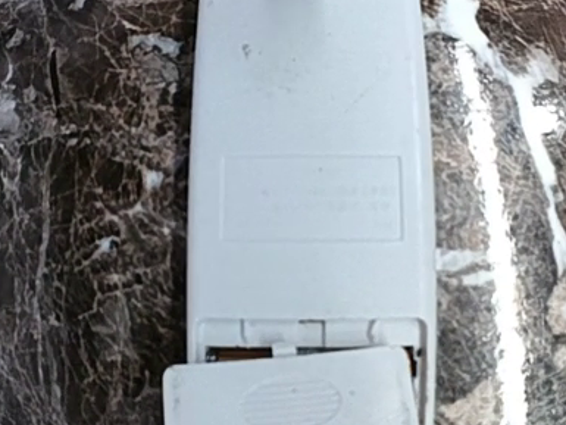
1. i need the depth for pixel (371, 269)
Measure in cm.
~10.3 centimeters
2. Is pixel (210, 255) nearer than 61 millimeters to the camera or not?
Nope
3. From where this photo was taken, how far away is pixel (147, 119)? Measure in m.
~0.127 meters
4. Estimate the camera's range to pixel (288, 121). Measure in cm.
~10.6 centimeters
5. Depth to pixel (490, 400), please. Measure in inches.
~4.5 inches
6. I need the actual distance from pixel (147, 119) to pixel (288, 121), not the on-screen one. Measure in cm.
~4.2 centimeters
